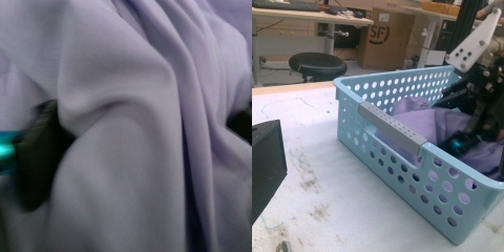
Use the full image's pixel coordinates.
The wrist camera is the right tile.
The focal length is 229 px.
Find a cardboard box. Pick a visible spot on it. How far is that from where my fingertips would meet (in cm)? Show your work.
Where the fingertips would meet: pixel (391, 140), depth ≈ 11.4 cm
Cardboard box: pixel (387, 39), depth ≈ 260.9 cm
Ahead = object depth - fingertip depth = 260.9 - 11.4 = 249.5 cm
Right of the fingertips ≈ 17.4 cm
Down from the fingertips ≈ -99.8 cm
Straight-line distance = √(ahead² + right² + down²) = √(249.5² + 17.4² + (-99.8)²) = 269.3 cm
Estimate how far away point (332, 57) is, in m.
1.352
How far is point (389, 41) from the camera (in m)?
2.627
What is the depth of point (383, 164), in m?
0.248
